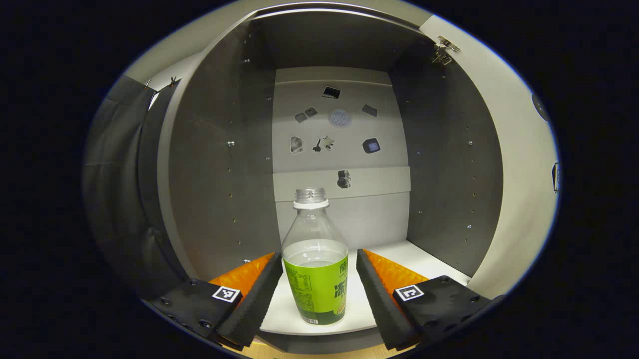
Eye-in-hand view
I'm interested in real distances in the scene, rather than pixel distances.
| distance from the spot at (309, 268) to the spot at (392, 138) | 41.8 cm |
| camera-nearest of the spot at (309, 268) and the spot at (400, 215) | the spot at (309, 268) |
| depth to the spot at (332, 144) | 39.6 cm |
| measured distance the spot at (332, 144) to the spot at (400, 215) | 29.2 cm |
| depth offset the spot at (392, 138) relative to the spot at (246, 268) | 29.2 cm |
| camera-to-spot at (398, 160) distance | 39.7 cm |
| measured depth of the spot at (258, 143) | 29.0 cm |
| the spot at (398, 160) distance from the spot at (258, 143) | 35.4 cm |
